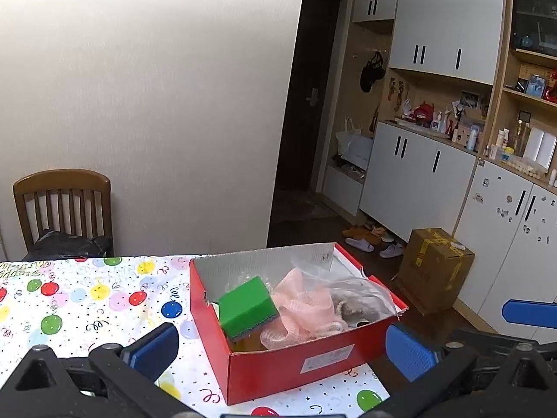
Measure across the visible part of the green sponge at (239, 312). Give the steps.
Physical size ≈ 6.9 cm
Endpoints: (220, 324), (270, 295)
Size in the image = √((270 − 220)² + (324 − 295)²) = 58 px
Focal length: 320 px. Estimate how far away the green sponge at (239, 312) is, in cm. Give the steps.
Depth = focal length × physical size / size in the image = 320 × 6.9 / 58 = 38.1 cm
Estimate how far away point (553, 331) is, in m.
1.25
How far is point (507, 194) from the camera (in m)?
1.51
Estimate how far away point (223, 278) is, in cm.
53.9
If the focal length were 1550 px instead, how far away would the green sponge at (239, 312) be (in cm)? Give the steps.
Depth = focal length × physical size / size in the image = 1550 × 6.9 / 58 = 184.4 cm
